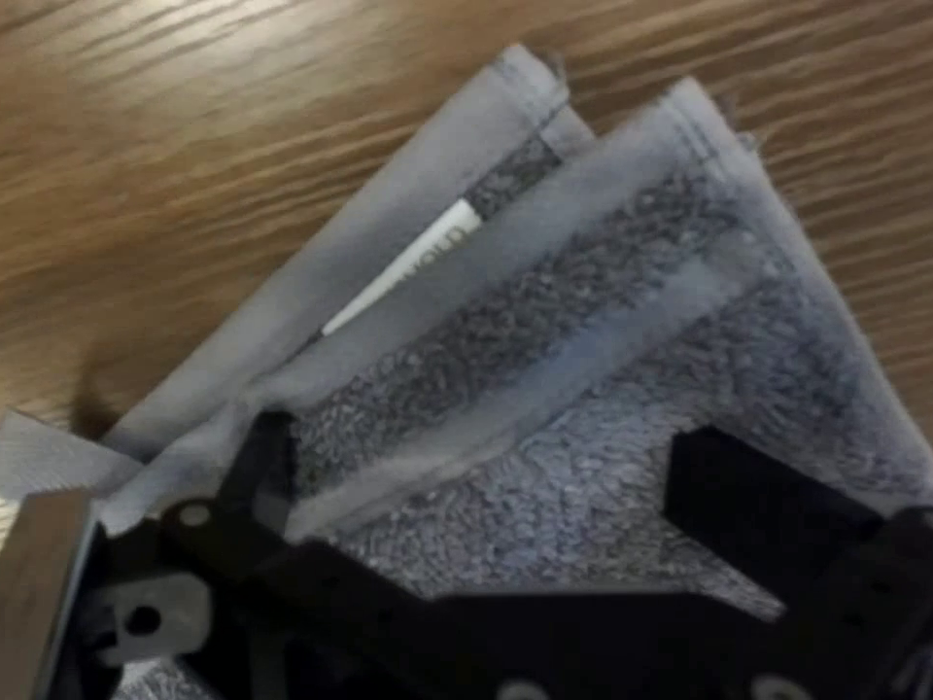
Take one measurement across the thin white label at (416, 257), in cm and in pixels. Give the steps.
Physical size ≈ 4.0 cm
Endpoints: (325, 335), (473, 210)
Size in pixels = √((473 - 325)² + (335 - 210)²) = 194 px
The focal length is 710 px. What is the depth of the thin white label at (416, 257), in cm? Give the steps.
Distance = focal length · physical size / size in pixels = 710 · 4.0 / 194 = 14.6 cm
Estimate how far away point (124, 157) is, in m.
0.14
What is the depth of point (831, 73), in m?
0.13
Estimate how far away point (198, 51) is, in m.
0.14
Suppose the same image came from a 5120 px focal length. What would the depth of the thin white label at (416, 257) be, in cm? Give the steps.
Distance = focal length · physical size / size in pixels = 5120 · 4.0 / 194 = 105.6 cm
